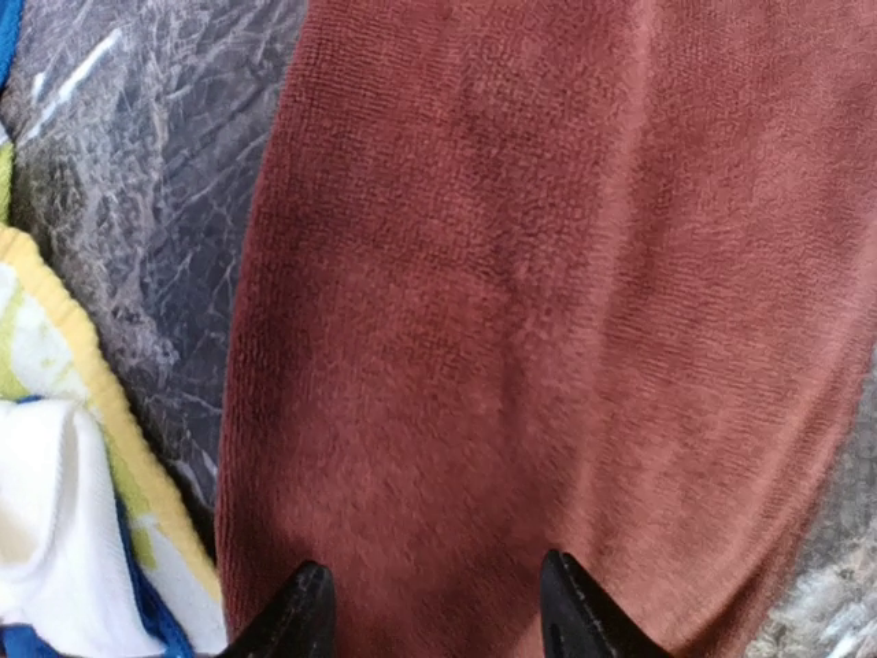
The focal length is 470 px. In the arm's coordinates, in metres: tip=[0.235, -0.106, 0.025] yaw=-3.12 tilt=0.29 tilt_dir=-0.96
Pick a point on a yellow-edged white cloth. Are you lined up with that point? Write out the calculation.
Yellow-edged white cloth: at (55, 521)
Spot straight below the gripper: (438, 579)
Offset right in the picture ≈ -0.104 m
Offset up in the picture ≈ 0.003 m
Picture right, in the arm's axes = (cos(yaw), sin(yaw)) = (cos(-3.12), sin(-3.12)) = (-1.000, -0.022)
Picture up, in the arm's axes = (-sin(yaw), cos(yaw)) = (0.022, -1.000)
Move = offset right * picture right + offset up * picture up = -0.104 * (-1.000, -0.022) + 0.003 * (0.022, -1.000) = (0.104, -0.001) m
Target = tip + move = (0.235, -0.106) + (0.104, -0.001) = (0.339, -0.107) m
Distance to move = sqrt(0.104^2 + (-0.001)^2) = 0.104 m
Lined up (within 0.02 m)? 0.104 >= 0.02, so no
